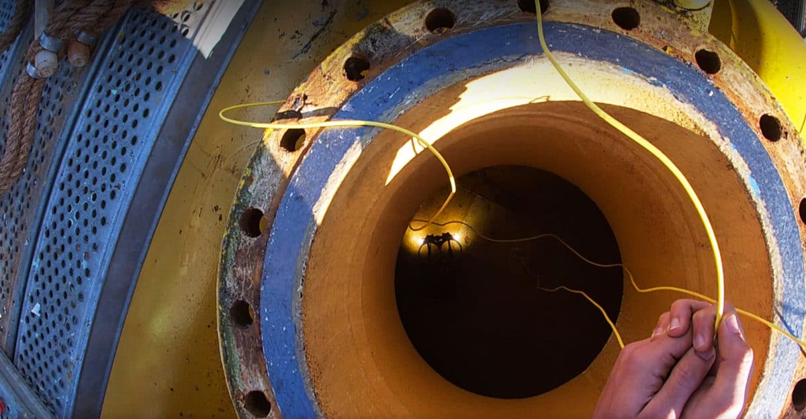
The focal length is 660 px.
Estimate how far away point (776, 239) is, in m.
0.866
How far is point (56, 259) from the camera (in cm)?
107.2
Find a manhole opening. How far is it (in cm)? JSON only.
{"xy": [504, 283], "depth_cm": 165.6}
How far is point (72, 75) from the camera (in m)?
1.096
